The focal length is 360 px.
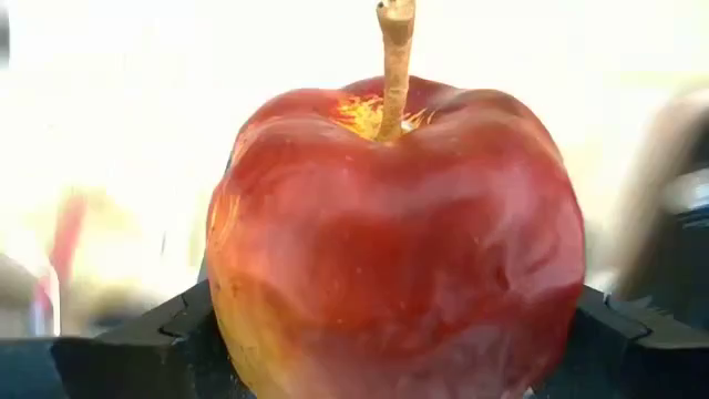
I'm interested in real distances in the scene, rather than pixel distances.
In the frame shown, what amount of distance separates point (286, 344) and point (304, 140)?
39 millimetres

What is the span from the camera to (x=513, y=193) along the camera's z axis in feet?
0.21

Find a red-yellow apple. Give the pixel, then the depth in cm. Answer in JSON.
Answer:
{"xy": [394, 244], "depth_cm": 6.3}

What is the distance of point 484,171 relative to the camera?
0.07m

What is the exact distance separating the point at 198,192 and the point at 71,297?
0.14 m

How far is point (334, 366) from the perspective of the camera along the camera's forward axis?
2.66 inches

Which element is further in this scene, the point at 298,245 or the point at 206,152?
the point at 206,152

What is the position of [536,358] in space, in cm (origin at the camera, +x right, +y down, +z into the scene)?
(3.7, 3.1, 7.1)

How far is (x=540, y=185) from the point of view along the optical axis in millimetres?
67

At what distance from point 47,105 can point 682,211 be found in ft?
1.42

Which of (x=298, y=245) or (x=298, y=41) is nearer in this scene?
(x=298, y=245)

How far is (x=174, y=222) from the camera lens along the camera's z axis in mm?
260

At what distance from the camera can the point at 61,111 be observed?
9.41 inches

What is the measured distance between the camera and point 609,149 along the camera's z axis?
0.25 m

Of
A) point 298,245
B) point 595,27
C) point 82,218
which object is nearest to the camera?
point 298,245

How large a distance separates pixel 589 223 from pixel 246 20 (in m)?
0.28

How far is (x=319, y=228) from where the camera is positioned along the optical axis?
64 mm

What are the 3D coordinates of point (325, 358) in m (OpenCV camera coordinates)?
(-0.005, 0.029, 0.067)
